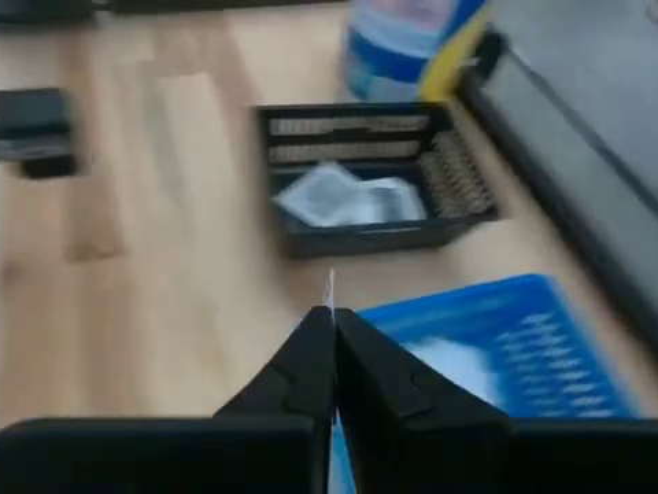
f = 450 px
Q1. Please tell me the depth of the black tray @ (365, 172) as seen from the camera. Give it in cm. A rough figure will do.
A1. 37

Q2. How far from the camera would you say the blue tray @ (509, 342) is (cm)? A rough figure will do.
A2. 30

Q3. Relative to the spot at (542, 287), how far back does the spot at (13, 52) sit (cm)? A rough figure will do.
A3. 10

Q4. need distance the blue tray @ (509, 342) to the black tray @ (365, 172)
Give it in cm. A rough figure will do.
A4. 16

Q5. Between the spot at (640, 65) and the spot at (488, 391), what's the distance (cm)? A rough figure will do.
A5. 294

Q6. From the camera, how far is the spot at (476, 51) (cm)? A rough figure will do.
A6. 46

